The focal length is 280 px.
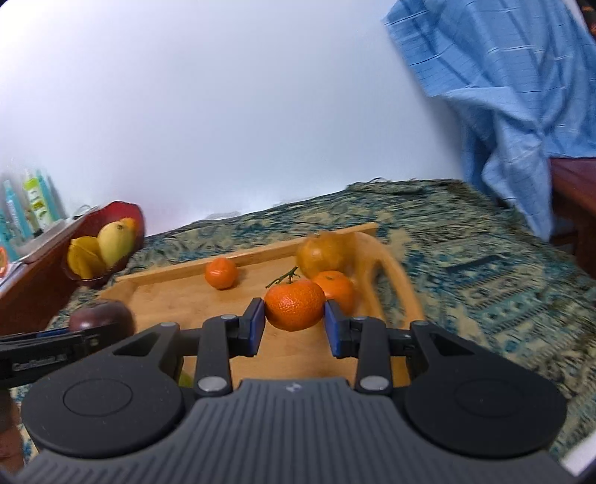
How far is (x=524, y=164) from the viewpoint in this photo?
1.082ft

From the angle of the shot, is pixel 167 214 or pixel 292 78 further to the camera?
pixel 167 214

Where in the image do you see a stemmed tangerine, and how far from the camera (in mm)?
[294,304], 134 mm

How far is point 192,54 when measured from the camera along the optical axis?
506 millimetres

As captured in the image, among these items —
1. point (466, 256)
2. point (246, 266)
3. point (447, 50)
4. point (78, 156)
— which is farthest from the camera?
point (78, 156)

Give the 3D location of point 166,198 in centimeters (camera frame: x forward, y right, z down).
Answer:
(66.2, -33.3, -10.2)

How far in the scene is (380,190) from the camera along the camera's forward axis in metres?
0.50

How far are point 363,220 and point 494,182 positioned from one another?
0.31m

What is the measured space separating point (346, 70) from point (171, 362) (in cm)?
62.9

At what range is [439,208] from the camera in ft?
1.28

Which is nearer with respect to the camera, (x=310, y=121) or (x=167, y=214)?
(x=310, y=121)

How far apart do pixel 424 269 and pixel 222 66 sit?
0.57 m

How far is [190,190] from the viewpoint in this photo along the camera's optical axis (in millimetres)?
653

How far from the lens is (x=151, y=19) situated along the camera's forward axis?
1.480 ft

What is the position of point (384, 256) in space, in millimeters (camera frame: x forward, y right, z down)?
(241, 80, 17)

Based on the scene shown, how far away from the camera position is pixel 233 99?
559mm

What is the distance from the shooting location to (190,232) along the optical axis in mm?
459

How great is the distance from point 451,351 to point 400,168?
62.2 centimetres
